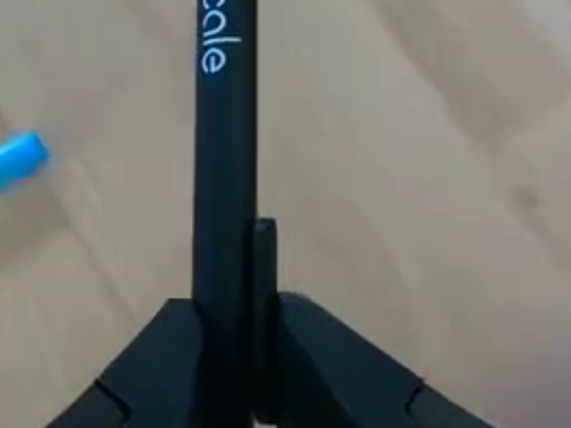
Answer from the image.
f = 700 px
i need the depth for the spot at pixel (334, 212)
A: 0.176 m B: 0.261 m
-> A
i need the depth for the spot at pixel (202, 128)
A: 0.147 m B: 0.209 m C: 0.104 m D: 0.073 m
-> C
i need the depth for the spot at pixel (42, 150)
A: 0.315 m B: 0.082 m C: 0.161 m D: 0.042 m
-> C
